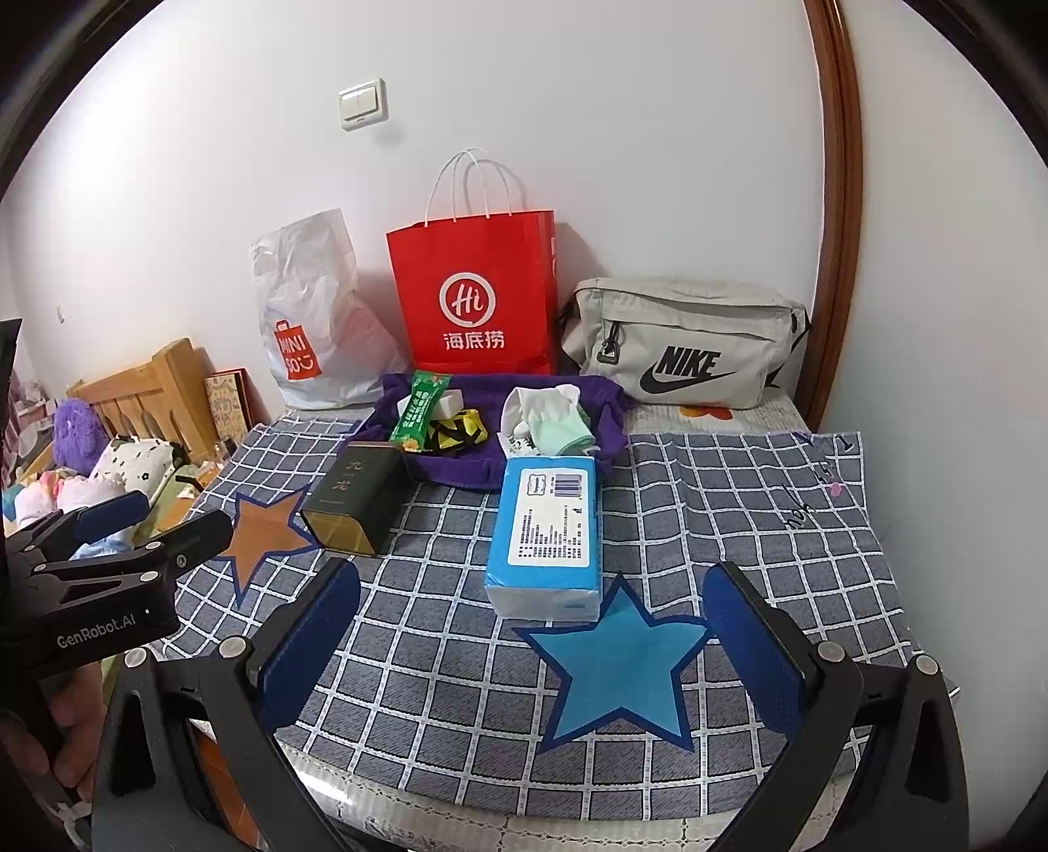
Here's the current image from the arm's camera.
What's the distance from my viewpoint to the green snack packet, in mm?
I'd estimate 526 millimetres.
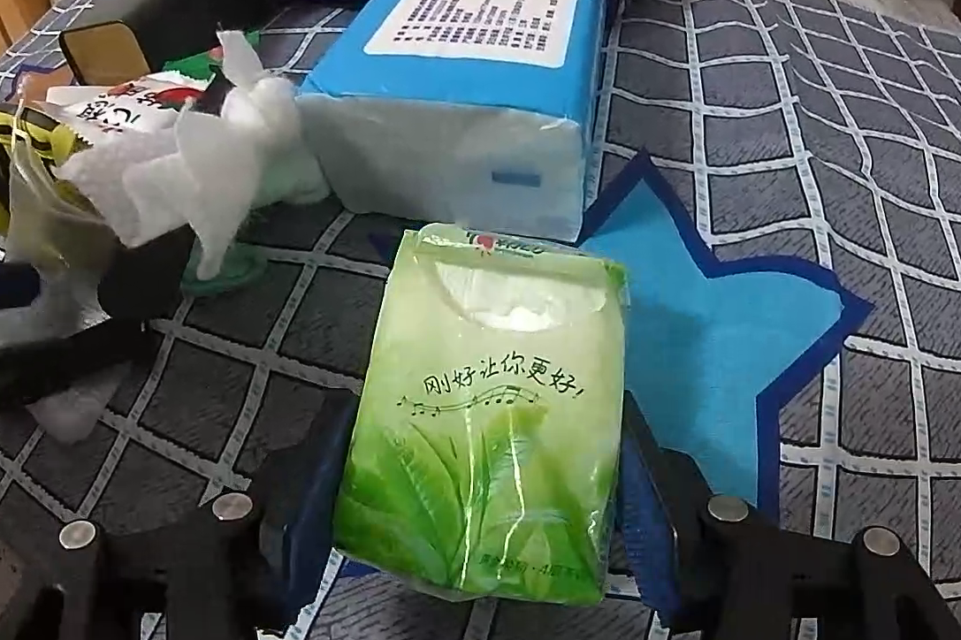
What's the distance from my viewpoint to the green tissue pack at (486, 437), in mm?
I'd estimate 96 millimetres.
